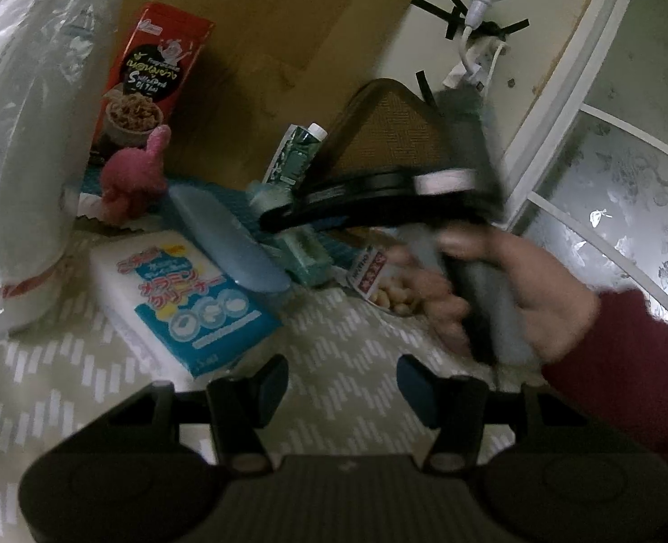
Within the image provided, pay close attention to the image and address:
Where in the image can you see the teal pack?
(301, 248)

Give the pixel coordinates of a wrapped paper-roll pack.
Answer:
(28,153)

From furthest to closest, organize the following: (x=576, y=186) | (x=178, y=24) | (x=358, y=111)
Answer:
(x=576, y=186) > (x=358, y=111) > (x=178, y=24)

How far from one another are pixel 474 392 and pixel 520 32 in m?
0.752

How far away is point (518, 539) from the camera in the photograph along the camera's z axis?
0.032 meters

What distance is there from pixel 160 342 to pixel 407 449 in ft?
0.484

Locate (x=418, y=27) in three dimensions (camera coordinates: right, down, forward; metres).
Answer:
(0.133, -0.401, 0.431)

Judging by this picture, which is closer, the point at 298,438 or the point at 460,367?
the point at 298,438

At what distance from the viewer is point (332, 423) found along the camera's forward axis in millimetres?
167

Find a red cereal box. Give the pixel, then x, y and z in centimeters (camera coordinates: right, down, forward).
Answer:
[152,78], at (-18.5, -19.5, 26.1)

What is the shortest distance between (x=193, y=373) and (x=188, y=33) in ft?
1.069

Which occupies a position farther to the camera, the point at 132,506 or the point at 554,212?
the point at 554,212

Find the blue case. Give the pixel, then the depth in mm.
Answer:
(229,240), 211 mm

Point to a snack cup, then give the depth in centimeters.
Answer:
(384, 280), 30.9 centimeters

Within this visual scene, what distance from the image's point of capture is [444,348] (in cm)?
30.8

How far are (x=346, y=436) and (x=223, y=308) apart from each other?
0.092 m

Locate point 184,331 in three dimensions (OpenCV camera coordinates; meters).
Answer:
(-0.060, 0.024, 0.124)

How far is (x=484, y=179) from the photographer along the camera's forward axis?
0.168 m

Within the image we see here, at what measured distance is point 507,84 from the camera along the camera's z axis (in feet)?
1.835

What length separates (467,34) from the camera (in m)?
0.388

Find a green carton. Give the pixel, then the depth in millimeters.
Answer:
(293,158), 427 millimeters

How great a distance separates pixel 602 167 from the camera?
50.9cm

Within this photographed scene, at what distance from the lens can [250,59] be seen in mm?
377
